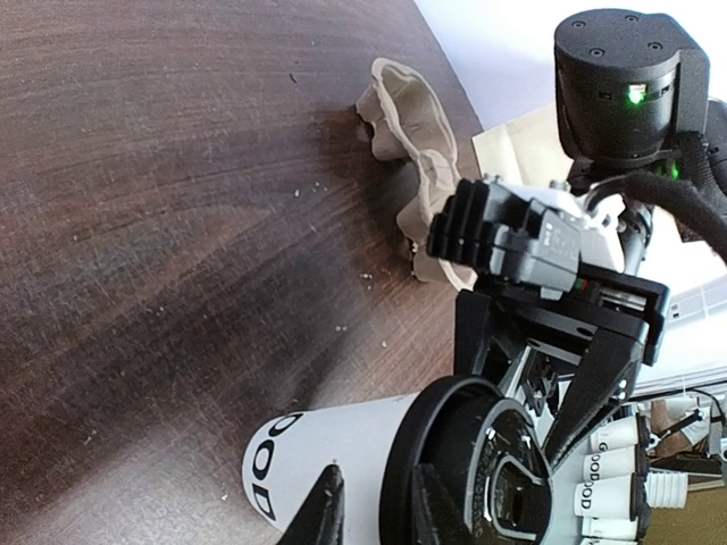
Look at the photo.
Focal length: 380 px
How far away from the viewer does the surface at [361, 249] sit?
Estimated at 27.4 centimeters.
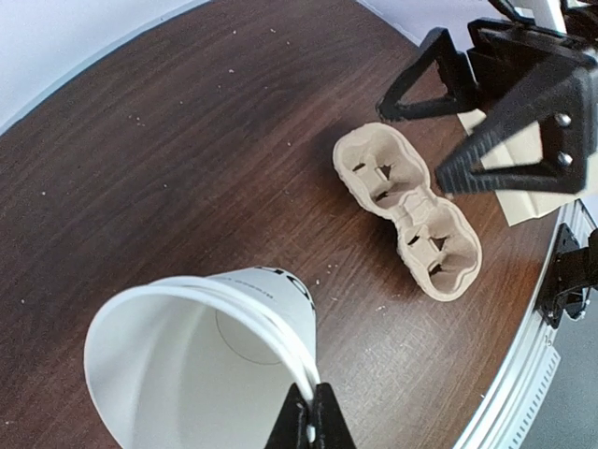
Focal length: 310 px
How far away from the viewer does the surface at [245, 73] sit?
Estimated at 37.6 centimeters.
